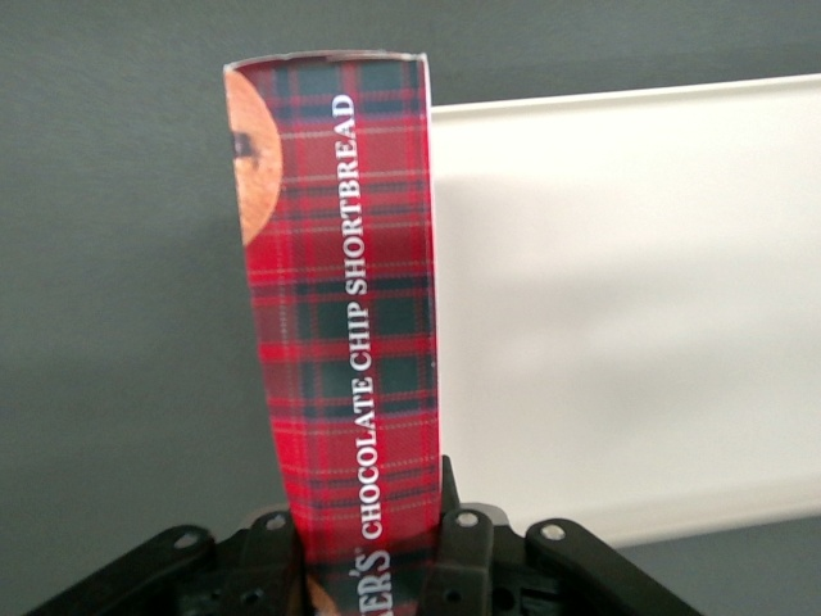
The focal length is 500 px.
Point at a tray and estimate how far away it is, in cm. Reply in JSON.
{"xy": [629, 309], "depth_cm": 30.7}
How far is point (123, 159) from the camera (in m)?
0.258
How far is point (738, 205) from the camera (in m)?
0.299
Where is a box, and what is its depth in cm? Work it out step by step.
Pixel: (344, 322)
Edge pixels: (257, 337), (435, 331)
Size in the image = √((435 - 257)² + (337 - 331)²) = 178 px
Actual size ≈ 3.8 cm
Depth = focal length · actual size / size in the image = 500 · 3.8 / 178 = 10.7 cm
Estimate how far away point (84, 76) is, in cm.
24.7
